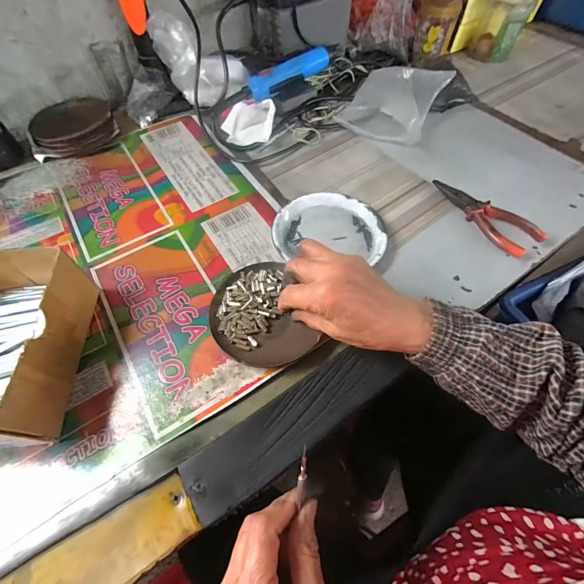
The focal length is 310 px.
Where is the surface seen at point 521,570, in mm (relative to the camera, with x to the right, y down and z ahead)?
(180, 219, 243)

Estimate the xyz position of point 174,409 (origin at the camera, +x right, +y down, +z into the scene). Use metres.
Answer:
(-0.104, 0.104, 0.274)

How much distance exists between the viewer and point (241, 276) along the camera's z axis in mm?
332

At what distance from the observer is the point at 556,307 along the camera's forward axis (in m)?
0.47

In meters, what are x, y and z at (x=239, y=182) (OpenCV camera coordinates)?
(-0.074, -0.155, 0.436)

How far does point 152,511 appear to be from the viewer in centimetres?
23.6

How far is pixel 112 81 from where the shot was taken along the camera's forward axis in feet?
1.63

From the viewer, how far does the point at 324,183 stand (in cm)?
44.4

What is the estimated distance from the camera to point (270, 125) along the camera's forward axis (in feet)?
1.57

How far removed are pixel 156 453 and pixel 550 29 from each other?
1.19 m

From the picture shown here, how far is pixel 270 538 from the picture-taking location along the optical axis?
187mm

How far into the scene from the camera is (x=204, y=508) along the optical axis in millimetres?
233

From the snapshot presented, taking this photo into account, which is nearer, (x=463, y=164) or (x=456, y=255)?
(x=456, y=255)

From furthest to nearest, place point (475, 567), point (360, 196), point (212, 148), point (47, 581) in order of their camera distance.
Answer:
point (212, 148), point (360, 196), point (475, 567), point (47, 581)

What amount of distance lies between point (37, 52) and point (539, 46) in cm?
94.1

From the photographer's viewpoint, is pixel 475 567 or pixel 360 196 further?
pixel 360 196

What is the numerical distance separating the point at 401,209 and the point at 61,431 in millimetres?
436

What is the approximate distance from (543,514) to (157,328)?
44.3 cm

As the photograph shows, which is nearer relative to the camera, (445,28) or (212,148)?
(212,148)

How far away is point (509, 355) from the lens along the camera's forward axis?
24.8 cm

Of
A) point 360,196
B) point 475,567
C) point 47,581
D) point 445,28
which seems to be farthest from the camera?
point 445,28

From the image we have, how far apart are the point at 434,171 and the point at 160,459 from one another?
493 mm

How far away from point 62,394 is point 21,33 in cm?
49.7
